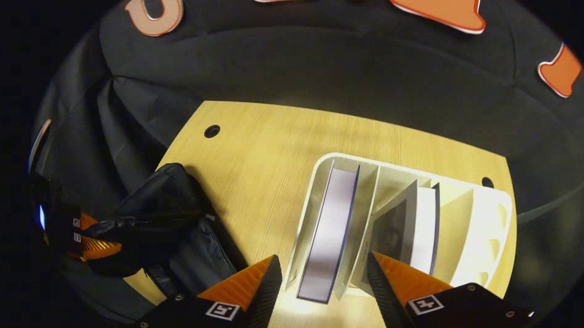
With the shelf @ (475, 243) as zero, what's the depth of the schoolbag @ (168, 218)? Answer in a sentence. The front-to-back separation from the shelf @ (475, 243) back to the schoolbag @ (168, 218) is 19.3 cm.
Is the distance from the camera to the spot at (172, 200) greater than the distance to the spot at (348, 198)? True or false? true
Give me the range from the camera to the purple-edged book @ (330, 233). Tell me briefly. The purple-edged book @ (330, 233) is at a depth of 18.8 cm.
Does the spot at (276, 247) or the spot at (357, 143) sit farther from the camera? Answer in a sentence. Of the spot at (276, 247) and the spot at (357, 143), the one sitting further away is the spot at (357, 143).
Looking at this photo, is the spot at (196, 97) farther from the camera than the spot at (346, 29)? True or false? true
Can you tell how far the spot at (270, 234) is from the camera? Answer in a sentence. From where the picture was taken, the spot at (270, 234) is about 39.5 cm away.
